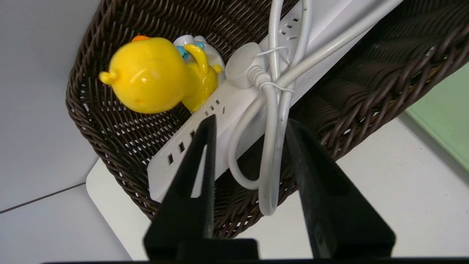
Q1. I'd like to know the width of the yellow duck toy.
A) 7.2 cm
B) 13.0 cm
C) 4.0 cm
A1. A

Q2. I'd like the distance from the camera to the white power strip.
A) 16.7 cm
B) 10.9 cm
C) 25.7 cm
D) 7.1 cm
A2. A

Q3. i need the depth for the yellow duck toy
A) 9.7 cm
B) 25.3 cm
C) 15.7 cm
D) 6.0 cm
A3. C

